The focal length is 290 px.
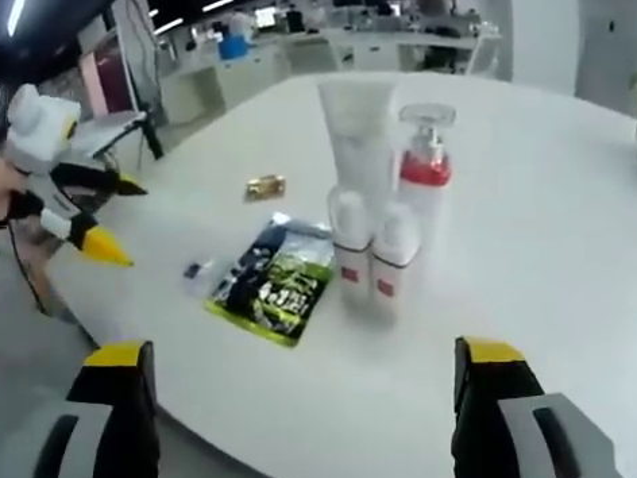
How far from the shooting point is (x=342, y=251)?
216 mm

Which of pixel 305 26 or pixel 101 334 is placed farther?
pixel 305 26

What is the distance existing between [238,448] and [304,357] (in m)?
0.10

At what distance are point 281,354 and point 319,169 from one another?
0.32 metres

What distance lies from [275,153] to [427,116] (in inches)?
16.25

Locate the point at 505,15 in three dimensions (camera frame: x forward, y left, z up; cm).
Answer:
(160.5, -180.1, 201.4)

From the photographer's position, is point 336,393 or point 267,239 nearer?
point 336,393

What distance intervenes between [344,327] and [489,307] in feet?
0.46

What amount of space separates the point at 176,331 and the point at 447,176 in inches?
11.69

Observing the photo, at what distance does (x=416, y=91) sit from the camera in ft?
2.41

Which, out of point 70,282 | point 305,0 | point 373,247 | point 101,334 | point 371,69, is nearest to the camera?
point 373,247

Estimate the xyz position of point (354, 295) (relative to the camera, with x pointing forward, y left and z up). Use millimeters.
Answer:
(246, -31, -49)

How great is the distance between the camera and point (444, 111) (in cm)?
16.6

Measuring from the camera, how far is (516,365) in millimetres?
73

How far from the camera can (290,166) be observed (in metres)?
0.49

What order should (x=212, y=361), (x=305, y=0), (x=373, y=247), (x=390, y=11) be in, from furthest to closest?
1. (x=305, y=0)
2. (x=390, y=11)
3. (x=212, y=361)
4. (x=373, y=247)

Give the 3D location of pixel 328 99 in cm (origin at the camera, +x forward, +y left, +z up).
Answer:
(19.5, -0.8, 10.4)

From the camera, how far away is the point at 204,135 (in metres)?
0.72

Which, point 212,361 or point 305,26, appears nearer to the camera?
point 212,361

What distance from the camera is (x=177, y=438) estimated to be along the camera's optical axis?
185mm

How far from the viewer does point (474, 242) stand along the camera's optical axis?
0.30m

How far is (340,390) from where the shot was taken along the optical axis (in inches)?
8.24

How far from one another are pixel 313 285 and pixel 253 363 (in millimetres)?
100
